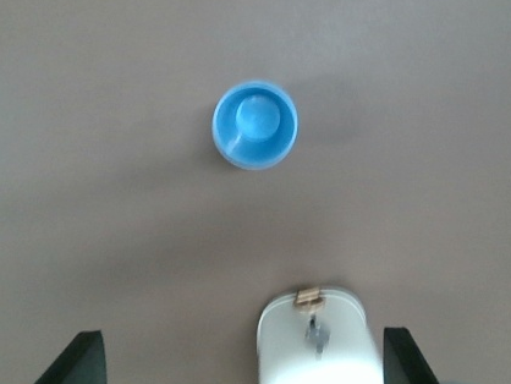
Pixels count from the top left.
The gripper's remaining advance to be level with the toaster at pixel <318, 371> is 265 mm.
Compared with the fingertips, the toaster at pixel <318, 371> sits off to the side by 54 mm to the right.
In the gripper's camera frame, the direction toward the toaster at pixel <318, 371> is down.
